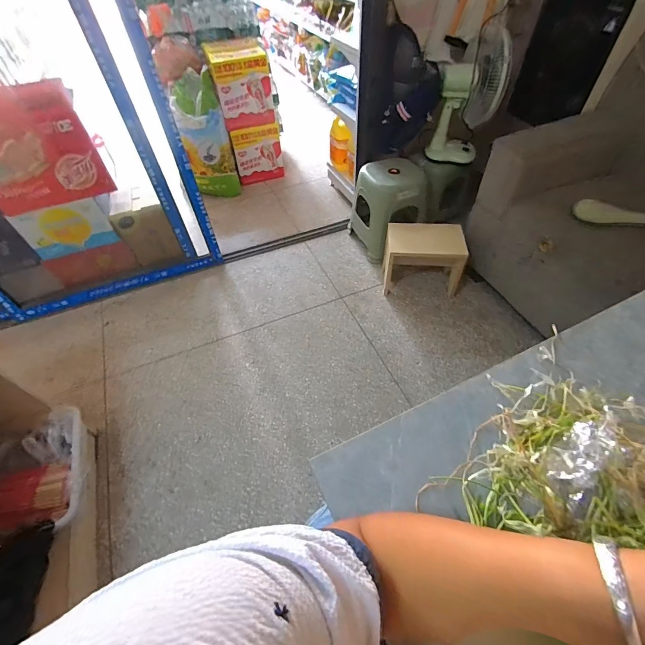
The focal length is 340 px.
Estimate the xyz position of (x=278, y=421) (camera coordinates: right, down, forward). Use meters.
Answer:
(-0.153, 0.348, 1.189)

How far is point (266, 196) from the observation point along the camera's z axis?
6.669ft

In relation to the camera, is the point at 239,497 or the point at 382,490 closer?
the point at 382,490

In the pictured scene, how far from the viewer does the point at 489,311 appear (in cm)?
152.8

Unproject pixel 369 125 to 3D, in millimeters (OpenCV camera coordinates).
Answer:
(215, -912, 1569)

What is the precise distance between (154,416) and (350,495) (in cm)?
102.1

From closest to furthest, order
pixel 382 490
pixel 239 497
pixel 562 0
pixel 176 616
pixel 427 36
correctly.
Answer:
pixel 176 616 < pixel 382 490 < pixel 239 497 < pixel 562 0 < pixel 427 36

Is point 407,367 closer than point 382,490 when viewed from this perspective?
No

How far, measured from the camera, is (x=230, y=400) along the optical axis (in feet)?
4.00

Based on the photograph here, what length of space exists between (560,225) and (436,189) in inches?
26.56

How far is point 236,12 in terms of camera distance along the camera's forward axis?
198.7 centimetres

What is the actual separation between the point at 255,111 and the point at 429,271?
132.4 cm

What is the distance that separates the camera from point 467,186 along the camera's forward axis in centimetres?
183.6

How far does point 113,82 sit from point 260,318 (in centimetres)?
93.9

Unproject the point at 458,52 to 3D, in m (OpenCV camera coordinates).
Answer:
(0.591, -1.176, 1.480)

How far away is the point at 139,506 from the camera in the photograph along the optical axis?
3.397ft

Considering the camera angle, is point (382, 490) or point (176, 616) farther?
point (382, 490)

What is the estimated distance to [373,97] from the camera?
1.48 m

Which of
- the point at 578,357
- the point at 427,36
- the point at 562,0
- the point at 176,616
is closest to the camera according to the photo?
the point at 176,616

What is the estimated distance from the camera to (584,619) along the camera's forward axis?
17.5cm

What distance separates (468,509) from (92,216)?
63.69 inches

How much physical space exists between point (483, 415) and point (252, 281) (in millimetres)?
1323

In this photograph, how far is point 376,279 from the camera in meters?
1.64
